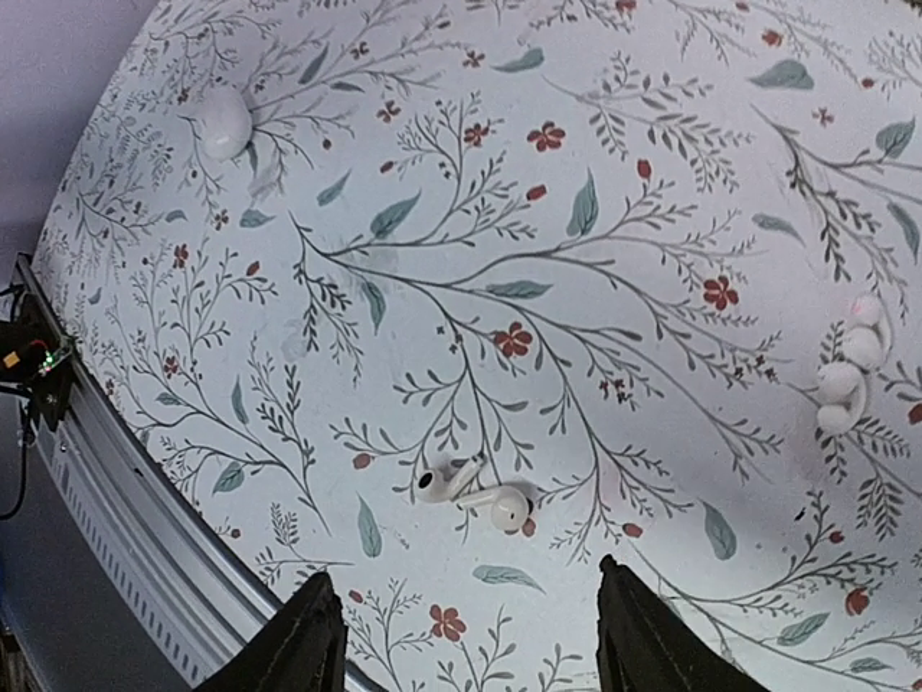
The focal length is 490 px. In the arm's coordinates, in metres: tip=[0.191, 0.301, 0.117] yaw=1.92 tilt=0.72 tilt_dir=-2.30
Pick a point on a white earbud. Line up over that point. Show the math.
White earbud: at (510, 511)
Where the gripper would land: (566, 513)
Offset right in the image ≈ -0.023 m
Offset up in the image ≈ 0.001 m
Image right, in the arm's axes = (cos(yaw), sin(yaw)) = (cos(1.92), sin(1.92)) = (-0.342, 0.940)
Image up, in the arm's axes = (-sin(yaw), cos(yaw)) = (-0.940, -0.342)
Move = offset right · image right + offset up · image up = -0.023 · (-0.342, 0.940) + 0.001 · (-0.940, -0.342) = (0.007, -0.022) m
Target = tip + move = (0.191, 0.301) + (0.007, -0.022) = (0.198, 0.279) m
Distance to move = √(0.007² + (-0.022)²) = 0.023 m
Already lined up (within 0.02 m)? 0.023 ≥ 0.02, so no
